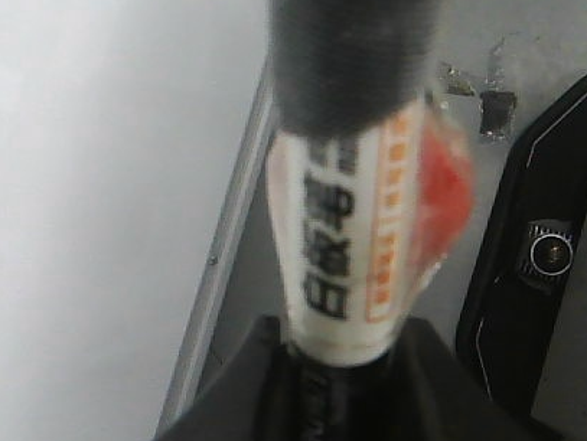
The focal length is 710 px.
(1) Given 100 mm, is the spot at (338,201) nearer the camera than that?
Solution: yes
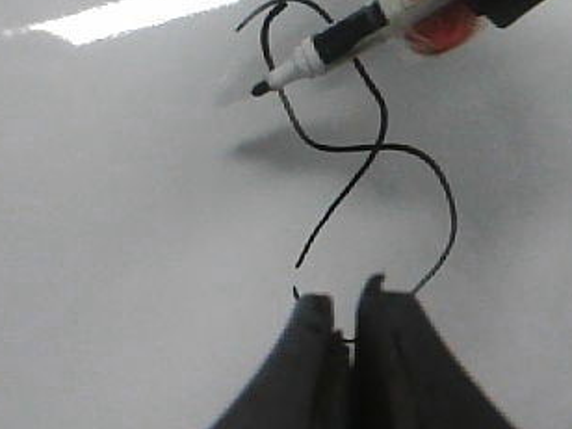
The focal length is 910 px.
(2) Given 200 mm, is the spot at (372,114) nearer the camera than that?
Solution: no
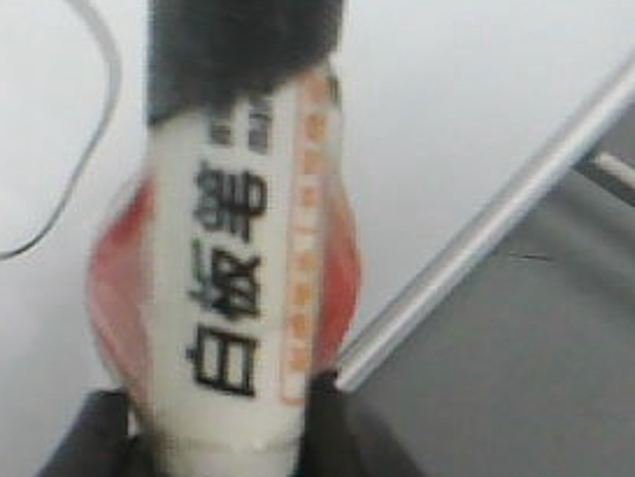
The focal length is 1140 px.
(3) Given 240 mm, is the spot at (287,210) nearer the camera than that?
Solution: yes
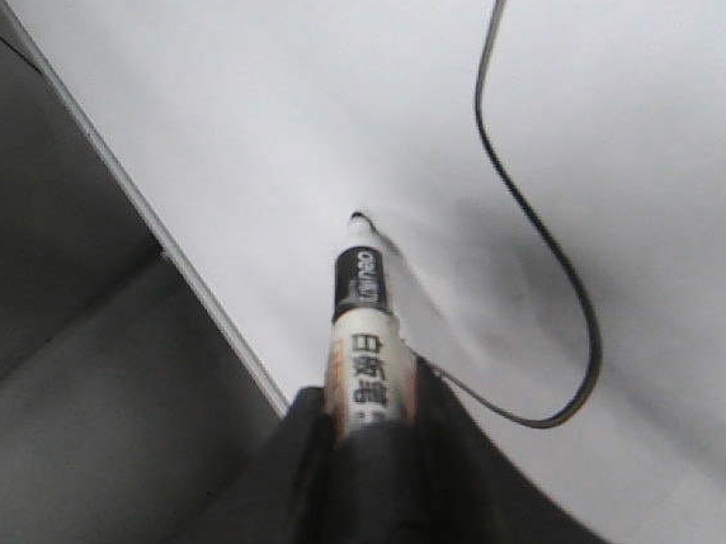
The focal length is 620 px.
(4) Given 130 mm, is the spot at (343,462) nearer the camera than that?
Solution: yes
